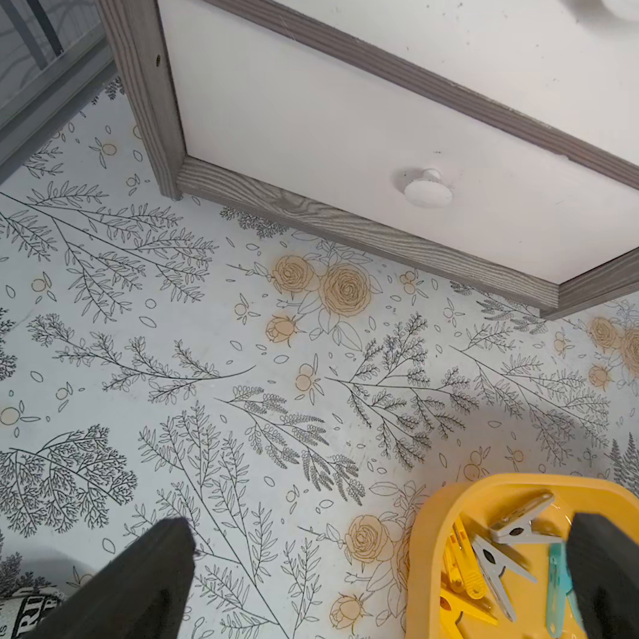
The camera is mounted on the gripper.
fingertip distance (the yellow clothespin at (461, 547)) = 202 millimetres.
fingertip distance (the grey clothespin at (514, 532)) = 236 millimetres.
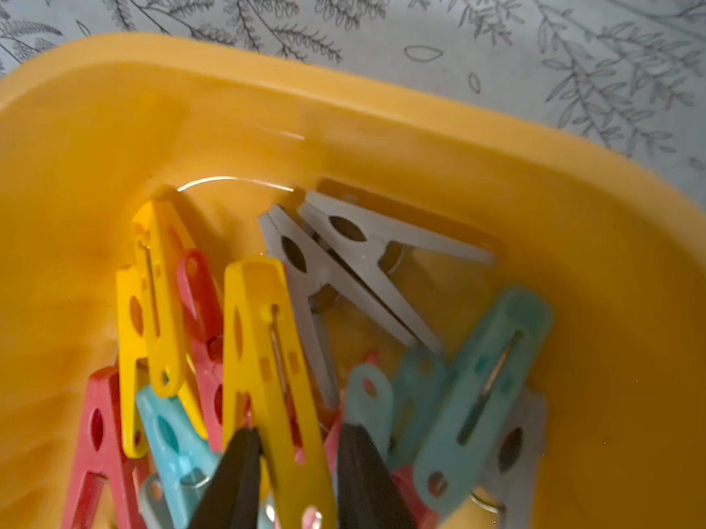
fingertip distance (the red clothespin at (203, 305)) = 50 millimetres.
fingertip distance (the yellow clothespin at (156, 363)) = 55 millimetres.
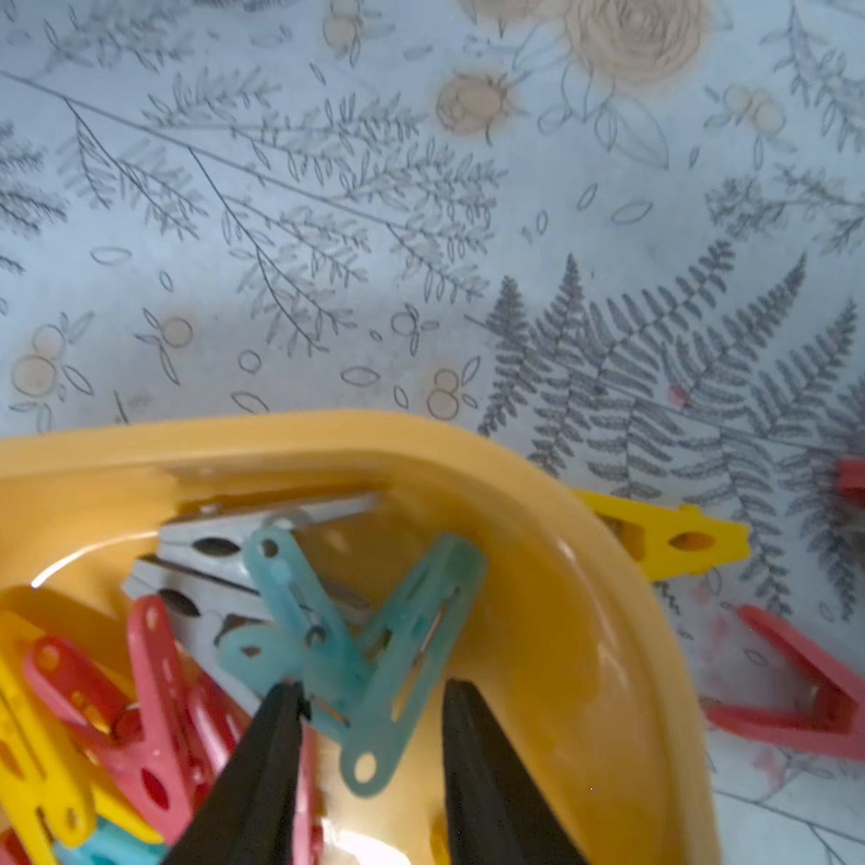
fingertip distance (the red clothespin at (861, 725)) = 122 millimetres.
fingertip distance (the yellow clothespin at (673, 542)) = 87 millimetres.
